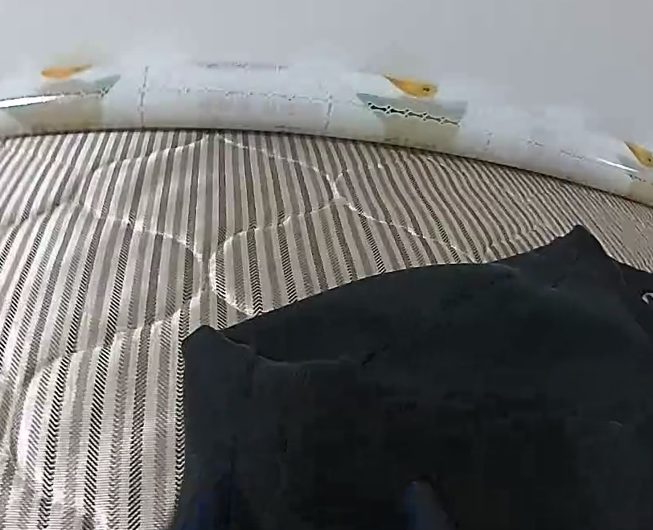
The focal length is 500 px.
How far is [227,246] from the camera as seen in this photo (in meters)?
0.240

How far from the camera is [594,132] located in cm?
40.3

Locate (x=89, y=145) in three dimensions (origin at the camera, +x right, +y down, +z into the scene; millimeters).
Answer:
(-154, -85, 296)

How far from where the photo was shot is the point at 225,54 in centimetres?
34.0

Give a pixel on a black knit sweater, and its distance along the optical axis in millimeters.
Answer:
(515, 388), 178 millimeters

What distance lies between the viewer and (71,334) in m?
0.182

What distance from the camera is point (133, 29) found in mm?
314

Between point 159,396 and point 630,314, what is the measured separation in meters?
0.235

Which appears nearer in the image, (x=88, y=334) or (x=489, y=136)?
(x=88, y=334)

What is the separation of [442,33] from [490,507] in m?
0.342

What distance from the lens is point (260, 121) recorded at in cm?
33.0

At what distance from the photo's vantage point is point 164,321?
196mm

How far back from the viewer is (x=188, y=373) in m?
0.156

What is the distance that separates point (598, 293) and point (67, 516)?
25.8 cm

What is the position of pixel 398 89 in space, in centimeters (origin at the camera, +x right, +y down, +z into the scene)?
(5.2, -13.0, 34.6)

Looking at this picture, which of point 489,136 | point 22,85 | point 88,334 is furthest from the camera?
point 489,136

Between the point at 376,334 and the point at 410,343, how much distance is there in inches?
0.52

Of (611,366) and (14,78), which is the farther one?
(14,78)
